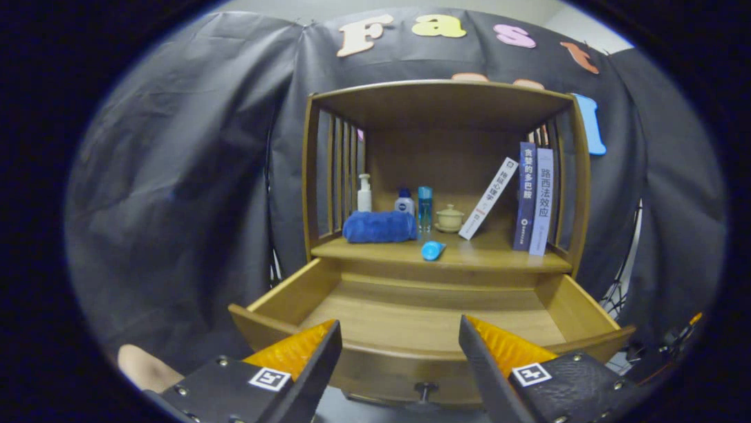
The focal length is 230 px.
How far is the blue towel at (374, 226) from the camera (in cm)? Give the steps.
Actual size ≈ 16.9 cm
Edge pixels: (343, 227), (415, 226)
Size in pixels = sqrt((415 - 343)^2 + (227 - 226)^2) = 72 px
Depth = focal length * actual size / size in pixels = 230 * 16.9 / 72 = 54.0 cm
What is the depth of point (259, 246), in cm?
72.8
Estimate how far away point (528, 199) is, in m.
0.428
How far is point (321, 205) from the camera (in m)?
0.810
